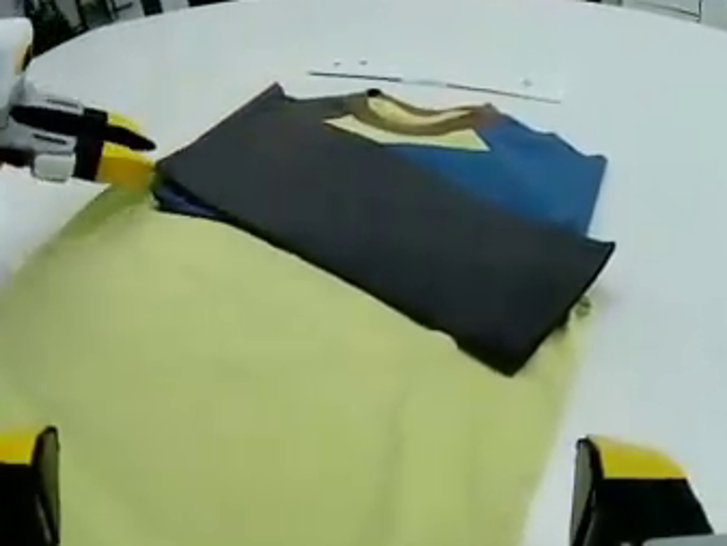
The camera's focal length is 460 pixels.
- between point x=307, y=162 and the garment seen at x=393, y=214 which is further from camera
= point x=307, y=162
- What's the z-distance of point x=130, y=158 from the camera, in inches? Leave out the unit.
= 11.9
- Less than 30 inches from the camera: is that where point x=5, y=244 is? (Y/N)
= Y
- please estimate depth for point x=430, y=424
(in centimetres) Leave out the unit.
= 17.8
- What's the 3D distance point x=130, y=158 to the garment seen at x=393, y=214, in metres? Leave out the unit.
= 0.201
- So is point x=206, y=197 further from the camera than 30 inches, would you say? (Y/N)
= N
